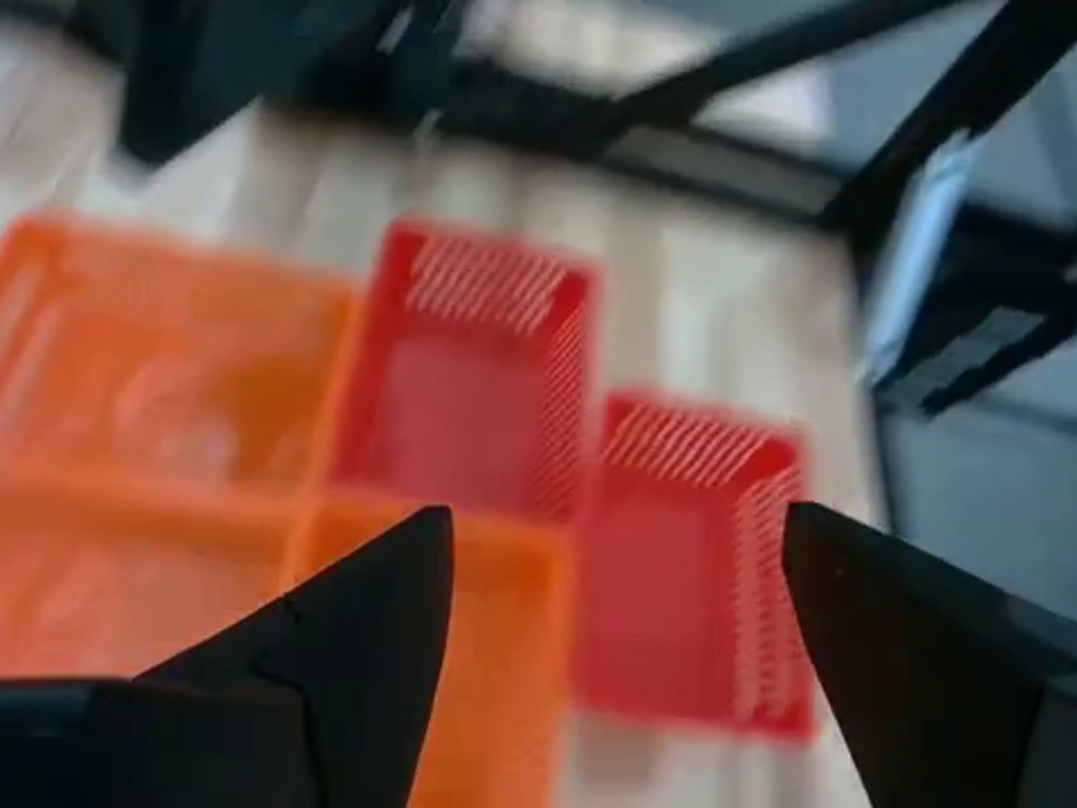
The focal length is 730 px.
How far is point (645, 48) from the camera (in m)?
0.594
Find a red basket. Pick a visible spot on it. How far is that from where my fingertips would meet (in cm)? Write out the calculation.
Where the fingertips would meet: pixel (619, 538), depth ≈ 11.0 cm
Red basket: pixel (687, 631), depth ≈ 37.7 cm
Forward = object depth − fingertip depth = 37.7 − 11.0 = 26.7 cm
Right of the fingertips ≈ 6.1 cm
Down from the fingertips ≈ 9.5 cm
Straight-line distance = √(forward² + right² + down²) = √(26.7² + 6.1² + 9.5²) = 29.0 cm
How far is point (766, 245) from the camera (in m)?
0.534
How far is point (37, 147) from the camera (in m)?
0.406
